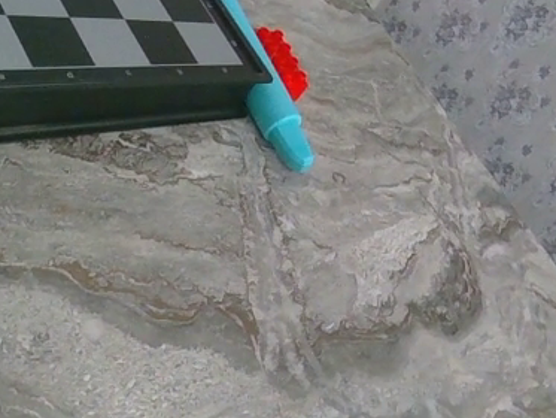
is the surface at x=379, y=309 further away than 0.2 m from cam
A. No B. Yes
B.
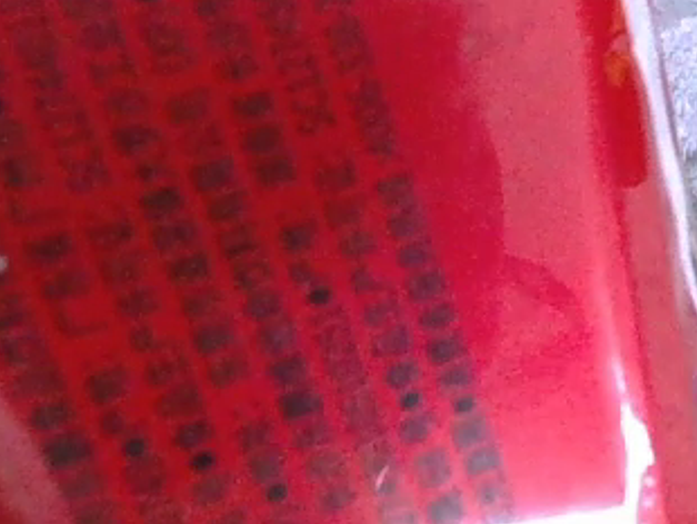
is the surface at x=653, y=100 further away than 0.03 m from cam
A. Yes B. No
A.
